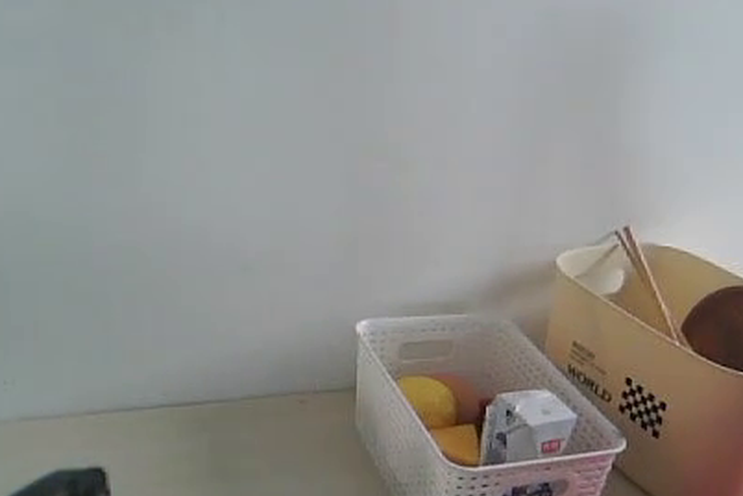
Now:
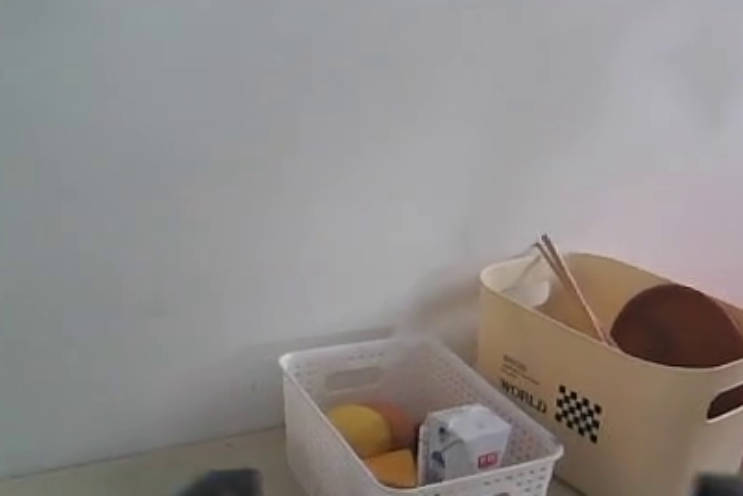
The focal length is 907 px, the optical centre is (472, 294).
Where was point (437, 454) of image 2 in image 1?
[501, 435]
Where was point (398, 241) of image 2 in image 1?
[480, 220]
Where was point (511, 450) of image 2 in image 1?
[573, 439]
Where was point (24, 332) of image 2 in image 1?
[122, 278]
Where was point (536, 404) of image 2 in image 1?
[601, 393]
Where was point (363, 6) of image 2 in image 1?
out of view
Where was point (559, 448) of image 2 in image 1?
[621, 442]
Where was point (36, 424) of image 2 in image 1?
[125, 365]
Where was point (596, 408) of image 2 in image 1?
[660, 404]
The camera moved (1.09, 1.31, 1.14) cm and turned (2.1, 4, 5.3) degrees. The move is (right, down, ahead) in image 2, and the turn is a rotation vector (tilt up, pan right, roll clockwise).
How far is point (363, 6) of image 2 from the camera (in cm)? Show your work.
Match in image 1: out of view, so can't triangulate
Depth by eye ≈ 69.7 cm
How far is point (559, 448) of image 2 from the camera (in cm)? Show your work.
Match in image 1: (621, 442)
Lens distortion: small
Without the rotation = (621, 442) rotated by (-2.1, -4, -5.3) degrees = (572, 463)
Disparity in y = 463 - 448 = 15 px
Pixels from centre = 463 - 294 = 169 px
Depth = (focal length · move down - pixels from centre · move ahead) / disparity = (907 · 1.31 - 169 · 1.14) / 15 = (1188.17 - 192.66) / 15 = 995.51 / 15 = 66.4 cm
